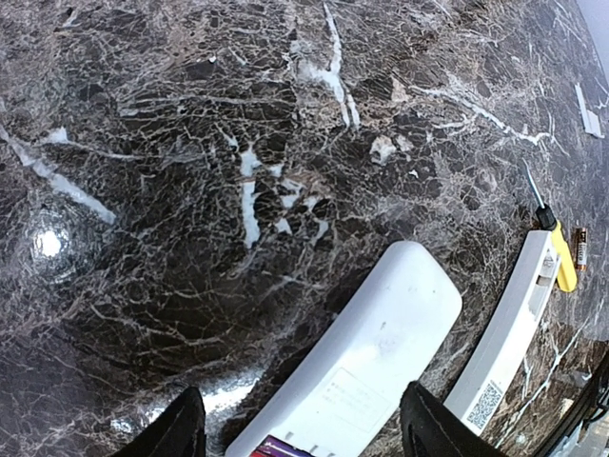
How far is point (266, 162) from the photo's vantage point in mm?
131

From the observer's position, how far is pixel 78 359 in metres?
0.10

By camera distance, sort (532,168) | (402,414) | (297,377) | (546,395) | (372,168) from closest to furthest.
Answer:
(402,414) → (297,377) → (372,168) → (532,168) → (546,395)

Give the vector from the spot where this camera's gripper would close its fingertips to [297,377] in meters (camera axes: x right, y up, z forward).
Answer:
(-0.002, -0.006, 0.032)

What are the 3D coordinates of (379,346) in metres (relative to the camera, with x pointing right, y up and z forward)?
(0.035, -0.049, 0.128)

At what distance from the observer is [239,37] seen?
126 mm

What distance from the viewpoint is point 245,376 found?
0.414 ft

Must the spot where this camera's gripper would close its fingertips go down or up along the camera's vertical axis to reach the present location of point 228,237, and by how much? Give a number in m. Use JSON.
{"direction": "up", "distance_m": 0.051}

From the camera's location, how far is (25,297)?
0.307ft

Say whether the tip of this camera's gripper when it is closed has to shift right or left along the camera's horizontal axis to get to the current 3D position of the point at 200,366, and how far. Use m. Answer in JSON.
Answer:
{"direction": "left", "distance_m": 0.041}

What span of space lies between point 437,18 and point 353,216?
155 mm

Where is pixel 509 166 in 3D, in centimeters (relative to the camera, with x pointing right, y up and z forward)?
(15.1, 4.5, 19.5)

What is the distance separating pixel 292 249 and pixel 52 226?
9.7 cm

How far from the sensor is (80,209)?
0.10 metres

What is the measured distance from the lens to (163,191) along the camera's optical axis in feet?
0.38

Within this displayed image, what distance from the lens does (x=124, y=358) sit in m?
0.11

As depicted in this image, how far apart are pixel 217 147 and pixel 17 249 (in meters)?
0.09

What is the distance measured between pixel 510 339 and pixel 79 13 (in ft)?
0.94

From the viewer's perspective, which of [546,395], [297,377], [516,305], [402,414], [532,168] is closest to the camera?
[402,414]

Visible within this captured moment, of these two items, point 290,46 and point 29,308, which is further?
point 290,46

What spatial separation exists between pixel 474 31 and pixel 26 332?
32.0 centimetres

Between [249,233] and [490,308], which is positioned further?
[490,308]

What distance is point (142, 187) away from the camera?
0.369ft

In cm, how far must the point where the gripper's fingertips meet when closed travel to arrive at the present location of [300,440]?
4.2

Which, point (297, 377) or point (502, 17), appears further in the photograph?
point (502, 17)

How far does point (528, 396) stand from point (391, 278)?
0.23 metres

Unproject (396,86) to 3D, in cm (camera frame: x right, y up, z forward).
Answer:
(5.3, 7.6, 15.7)
